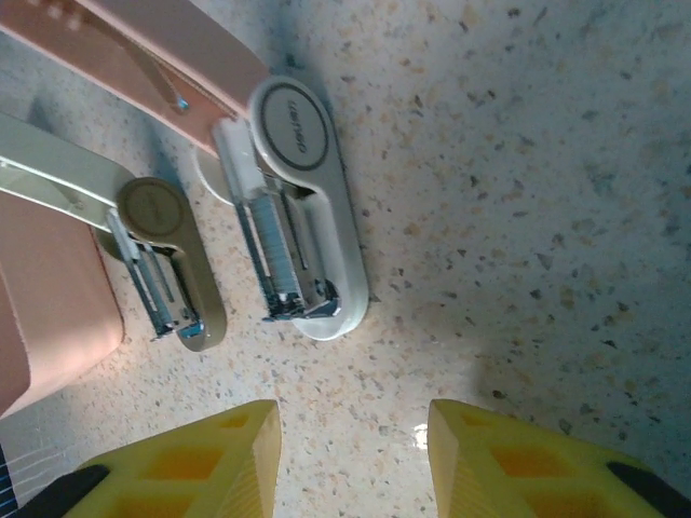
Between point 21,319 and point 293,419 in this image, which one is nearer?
point 293,419

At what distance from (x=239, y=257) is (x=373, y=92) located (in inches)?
2.94

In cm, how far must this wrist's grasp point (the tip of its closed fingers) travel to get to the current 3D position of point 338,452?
4.7

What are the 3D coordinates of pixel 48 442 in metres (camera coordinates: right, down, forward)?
(-0.283, 0.170, 0.396)

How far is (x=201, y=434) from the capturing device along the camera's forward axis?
0.073 metres

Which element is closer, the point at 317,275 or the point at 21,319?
the point at 317,275

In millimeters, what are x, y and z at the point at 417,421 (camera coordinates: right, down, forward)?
(18, 41, 110)

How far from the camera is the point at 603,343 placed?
0.079 m

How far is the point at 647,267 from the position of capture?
0.237ft

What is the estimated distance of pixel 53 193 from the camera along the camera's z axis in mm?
148

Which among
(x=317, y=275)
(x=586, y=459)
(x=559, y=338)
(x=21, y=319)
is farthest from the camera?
(x=21, y=319)

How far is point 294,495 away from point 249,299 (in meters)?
0.074

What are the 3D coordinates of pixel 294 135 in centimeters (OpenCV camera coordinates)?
(-1.2, -3.0, 9.9)

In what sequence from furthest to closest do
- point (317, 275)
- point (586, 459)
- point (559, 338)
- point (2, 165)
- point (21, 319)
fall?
point (21, 319), point (2, 165), point (317, 275), point (559, 338), point (586, 459)

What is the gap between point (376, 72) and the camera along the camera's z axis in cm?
9.9

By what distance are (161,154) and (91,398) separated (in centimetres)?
20.6

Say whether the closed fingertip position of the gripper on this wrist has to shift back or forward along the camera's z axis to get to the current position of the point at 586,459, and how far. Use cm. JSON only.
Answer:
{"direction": "back", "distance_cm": 3.0}

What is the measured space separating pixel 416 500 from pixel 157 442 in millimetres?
77

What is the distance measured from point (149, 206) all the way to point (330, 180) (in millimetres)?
78

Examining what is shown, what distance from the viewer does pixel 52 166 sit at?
0.132 metres

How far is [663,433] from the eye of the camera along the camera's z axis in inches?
2.96

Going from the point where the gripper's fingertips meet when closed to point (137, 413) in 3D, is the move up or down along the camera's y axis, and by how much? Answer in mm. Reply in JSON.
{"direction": "down", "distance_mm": 50}

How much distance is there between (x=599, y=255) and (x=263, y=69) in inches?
3.19

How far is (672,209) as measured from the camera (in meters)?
0.069

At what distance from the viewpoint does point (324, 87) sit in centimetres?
11.0

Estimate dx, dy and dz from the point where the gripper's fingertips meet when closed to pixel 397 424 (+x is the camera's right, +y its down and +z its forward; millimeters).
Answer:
(12, 9, 22)

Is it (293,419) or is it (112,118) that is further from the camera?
(112,118)
